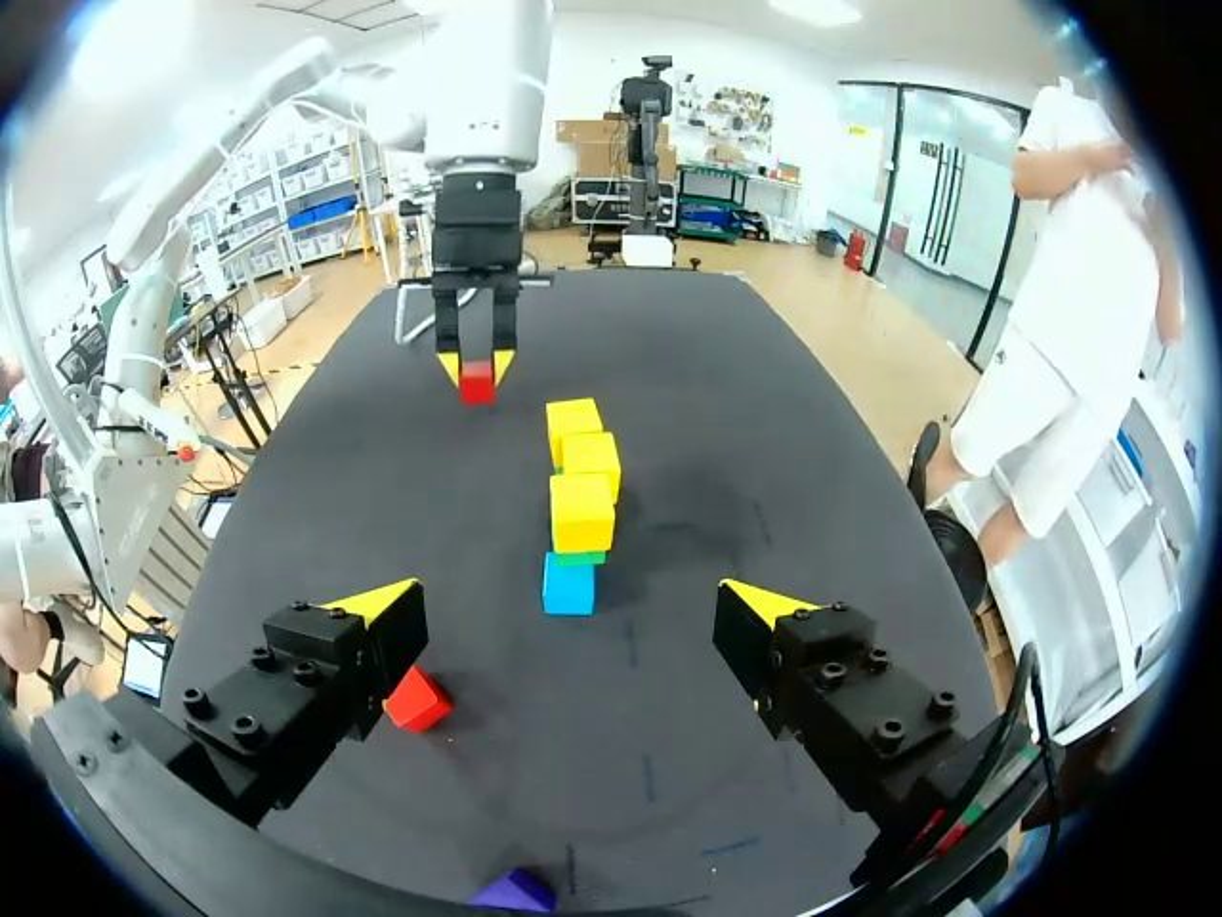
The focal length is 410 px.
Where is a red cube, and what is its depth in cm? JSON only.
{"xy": [417, 705], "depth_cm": 16.7}
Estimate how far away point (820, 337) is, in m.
2.122
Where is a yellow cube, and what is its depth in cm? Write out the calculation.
Pixel: (583, 511)
Opposite edges: (582, 474), (582, 551)
Apparent size = 551 - 474 = 77 px
Physical size ≈ 3.9 cm
Depth = focal length * physical size / apparent size = 410 * 3.9 / 77 = 20.8 cm
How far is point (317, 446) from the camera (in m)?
0.352
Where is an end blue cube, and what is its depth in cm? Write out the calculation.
Pixel: (566, 583)
Opposite edges: (543, 583), (594, 583)
Apparent size = 594 - 543 = 51 px
Physical size ≈ 3.0 cm
Depth = focal length * physical size / apparent size = 410 * 3.0 / 51 = 24.1 cm
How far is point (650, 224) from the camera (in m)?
2.322
